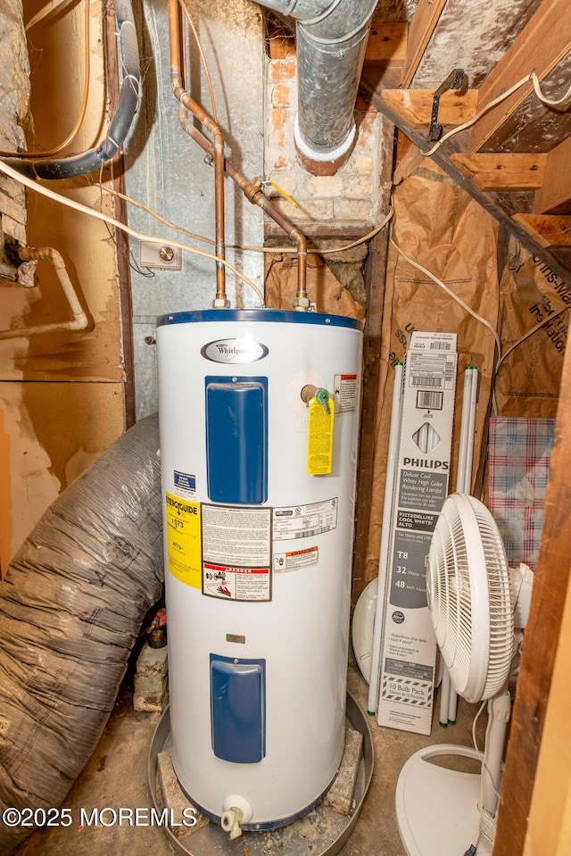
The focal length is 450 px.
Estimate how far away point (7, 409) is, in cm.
143.6
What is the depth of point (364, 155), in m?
1.43
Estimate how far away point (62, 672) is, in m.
1.06
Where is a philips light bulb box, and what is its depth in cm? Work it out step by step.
Location: (416, 532)
Edges: (401, 728), (434, 336)
Size in pixels = √((434 - 401)² + (728 - 336)²) = 393 px
True size ≈ 124.4 cm
Depth = focal length · true size / size in pixels = 450 · 124.4 / 393 = 142.4 cm
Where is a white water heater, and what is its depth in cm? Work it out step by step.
Location: (257, 552)
Edges: (257, 312), (257, 826)
Size in pixels = 826 - 312 = 514 px
True size ≈ 111.6 cm
Depth = focal length · true size / size in pixels = 450 · 111.6 / 514 = 97.7 cm
